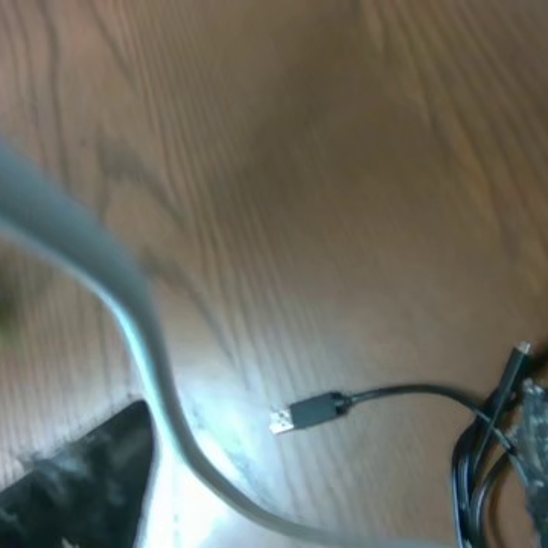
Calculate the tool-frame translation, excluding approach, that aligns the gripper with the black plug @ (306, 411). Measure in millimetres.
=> Aligning the claw with the black plug @ (306, 411) in the gripper's own frame takes 12 millimetres left and 122 millimetres down.
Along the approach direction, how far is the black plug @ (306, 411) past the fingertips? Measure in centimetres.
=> 15.5 centimetres ahead.
